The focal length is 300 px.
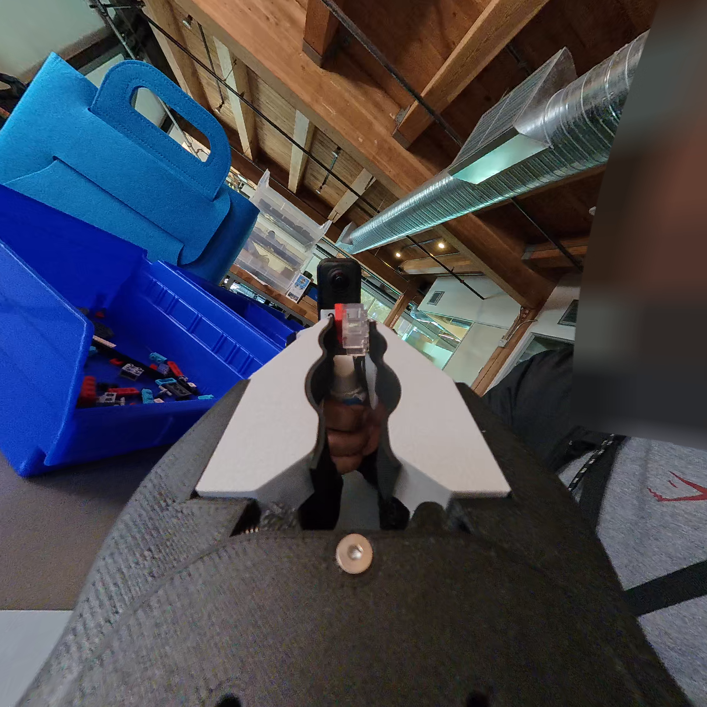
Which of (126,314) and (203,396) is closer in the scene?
(203,396)

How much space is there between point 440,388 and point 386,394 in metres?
0.021

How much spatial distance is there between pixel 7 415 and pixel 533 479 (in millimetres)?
255

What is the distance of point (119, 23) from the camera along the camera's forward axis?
4.287 metres

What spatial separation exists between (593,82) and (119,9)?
620.4cm

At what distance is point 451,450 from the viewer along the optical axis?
72mm

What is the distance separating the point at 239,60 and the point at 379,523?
236.43 inches

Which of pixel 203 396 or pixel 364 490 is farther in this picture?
pixel 364 490

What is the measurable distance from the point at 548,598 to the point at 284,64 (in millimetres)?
4388

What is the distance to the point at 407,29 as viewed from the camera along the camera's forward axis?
2.580m

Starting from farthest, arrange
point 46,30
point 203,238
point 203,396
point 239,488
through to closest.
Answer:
point 46,30 → point 203,238 → point 203,396 → point 239,488

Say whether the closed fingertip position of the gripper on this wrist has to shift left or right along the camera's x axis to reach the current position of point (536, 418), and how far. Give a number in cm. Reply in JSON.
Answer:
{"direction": "right", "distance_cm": 21.7}

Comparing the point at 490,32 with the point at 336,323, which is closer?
the point at 336,323

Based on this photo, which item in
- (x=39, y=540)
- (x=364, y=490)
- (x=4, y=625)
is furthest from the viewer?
(x=364, y=490)

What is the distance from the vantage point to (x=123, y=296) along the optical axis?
0.408 meters

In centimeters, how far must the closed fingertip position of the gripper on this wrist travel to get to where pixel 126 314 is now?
39.8

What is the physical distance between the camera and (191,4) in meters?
2.871

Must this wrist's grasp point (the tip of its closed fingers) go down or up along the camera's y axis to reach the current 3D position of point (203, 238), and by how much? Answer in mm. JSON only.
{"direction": "up", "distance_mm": 175}

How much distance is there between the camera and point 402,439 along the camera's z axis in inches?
2.96

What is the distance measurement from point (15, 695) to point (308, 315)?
1.642 m

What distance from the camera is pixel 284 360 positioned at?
0.104 metres

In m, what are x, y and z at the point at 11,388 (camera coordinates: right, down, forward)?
(-0.190, 0.020, 0.165)

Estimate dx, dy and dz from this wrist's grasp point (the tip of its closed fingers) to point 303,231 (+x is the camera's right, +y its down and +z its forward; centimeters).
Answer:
(-28.6, -68.4, 154.4)

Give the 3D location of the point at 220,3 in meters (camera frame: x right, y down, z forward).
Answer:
(-1.289, -3.380, 2.864)

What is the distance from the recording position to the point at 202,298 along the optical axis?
38.2 centimetres

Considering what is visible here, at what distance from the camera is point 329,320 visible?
0.127m

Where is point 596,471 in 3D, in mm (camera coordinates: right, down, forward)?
(225, 109, 275)
